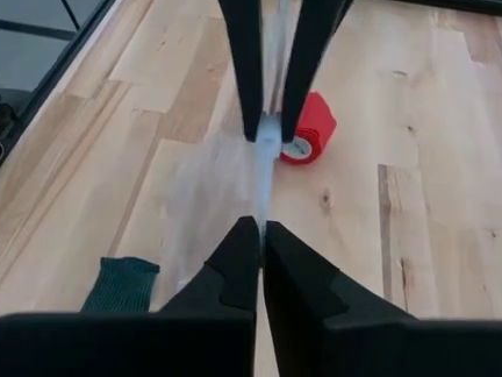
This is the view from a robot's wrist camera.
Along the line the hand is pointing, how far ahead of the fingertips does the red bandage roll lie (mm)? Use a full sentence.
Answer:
Along the gripper's pointing direction, the red bandage roll lies ahead of the fingertips by 244 mm.
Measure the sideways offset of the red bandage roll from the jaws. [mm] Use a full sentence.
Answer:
In the left-right direction, the red bandage roll is displaced from the claw by 59 mm to the right.
